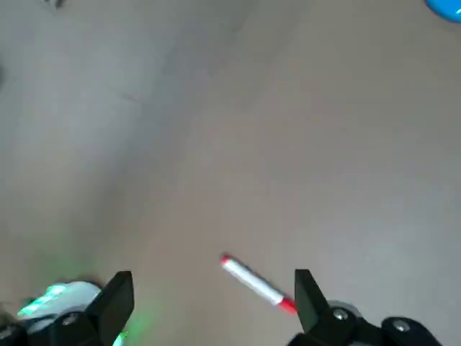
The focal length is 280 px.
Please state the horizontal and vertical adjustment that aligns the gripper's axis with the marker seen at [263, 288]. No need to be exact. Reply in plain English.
Aligning the claw with the marker seen at [263, 288] in the gripper's own frame takes 6 centimeters to the right and 17 centimeters down.
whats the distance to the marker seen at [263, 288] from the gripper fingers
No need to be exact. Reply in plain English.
From the end effector fingertips to the marker seen at [263, 288] it is 33 centimeters.
